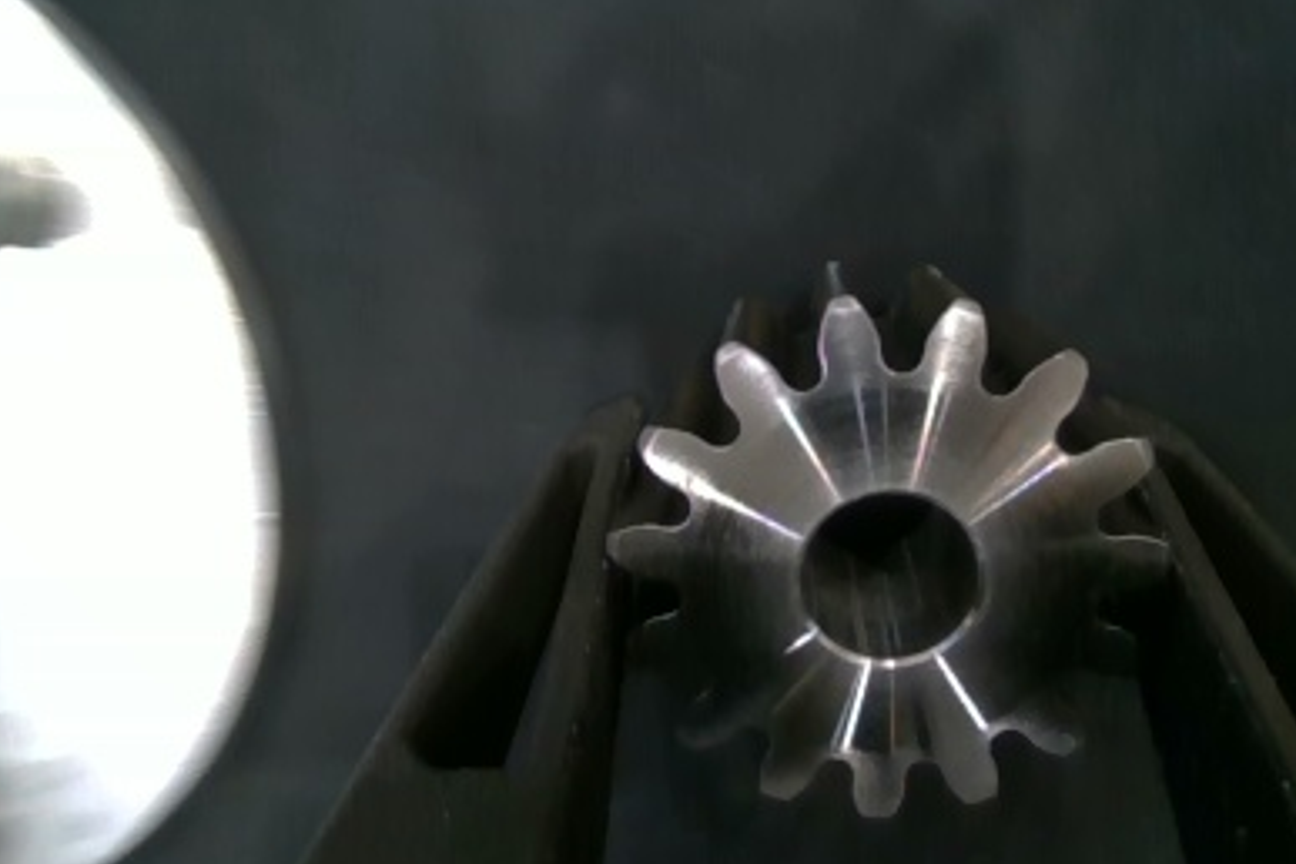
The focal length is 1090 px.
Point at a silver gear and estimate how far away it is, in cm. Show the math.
Location: (889, 560)
Edge pixels: (764, 787), (983, 339)
Span in the image = √((983 − 764)² + (787 − 339)²) = 499 px
True span ≈ 4.4 cm
Depth = focal length × true span ÷ span in the image = 1090 × 4.4 ÷ 499 = 9.6 cm
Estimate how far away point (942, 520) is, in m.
0.10
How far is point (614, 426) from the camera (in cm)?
11.2
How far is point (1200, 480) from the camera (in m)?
0.10
